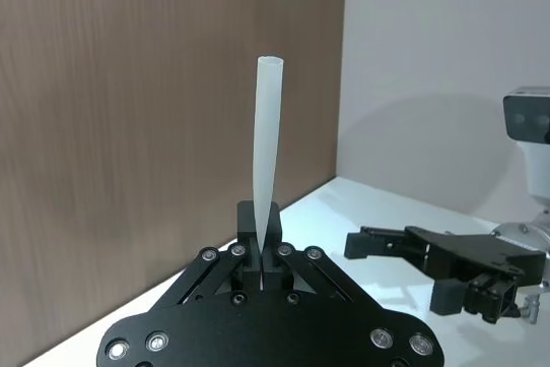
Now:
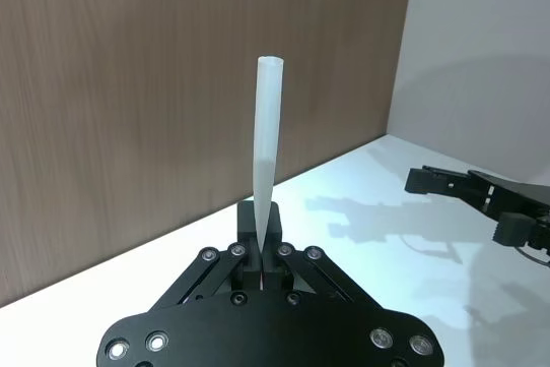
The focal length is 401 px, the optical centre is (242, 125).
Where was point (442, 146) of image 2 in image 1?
[390, 185]
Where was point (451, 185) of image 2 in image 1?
[389, 245]
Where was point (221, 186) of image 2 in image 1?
[170, 252]
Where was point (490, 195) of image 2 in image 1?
[427, 252]
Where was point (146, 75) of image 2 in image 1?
[78, 147]
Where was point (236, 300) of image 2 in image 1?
on the gripper
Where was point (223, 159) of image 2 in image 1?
[170, 223]
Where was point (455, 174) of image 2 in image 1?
[392, 233]
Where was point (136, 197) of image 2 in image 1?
[75, 277]
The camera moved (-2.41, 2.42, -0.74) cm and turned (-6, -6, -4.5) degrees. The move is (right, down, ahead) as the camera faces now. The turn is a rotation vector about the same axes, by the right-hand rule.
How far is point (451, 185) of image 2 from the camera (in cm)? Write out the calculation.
In image 1: (389, 245)
Lens distortion: small
With the camera's turn undone = (389, 245) rotated by (6, 6, 4.5) degrees = (425, 218)
Parallax in y = 218 − 185 = 33 px
Pixels from centre = 218 − 125 = 93 px
Depth = (focal length × move down − pixels from centre × move ahead) ÷ parallax = (401 × 2.42 − 93 × (-0.74)) ÷ 33 = (970.42 − (-68.82)) ÷ 33 = 1039.24 ÷ 33 = 31.5 cm
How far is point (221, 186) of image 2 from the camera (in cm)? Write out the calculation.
In image 1: (170, 252)
Lens distortion: small
With the camera's turn undone = (170, 252) rotated by (6, 6, 4.5) degrees = (206, 202)
Parallax in y = 202 − 186 = 16 px
Pixels from centre = 202 − 125 = 77 px
Depth = (focal length × move down − pixels from centre × move ahead) ÷ parallax = (401 × 2.42 − 77 × (-0.74)) ÷ 16 = (970.42 − (-56.98)) ÷ 16 = 1027.4 ÷ 16 = 64.2 cm
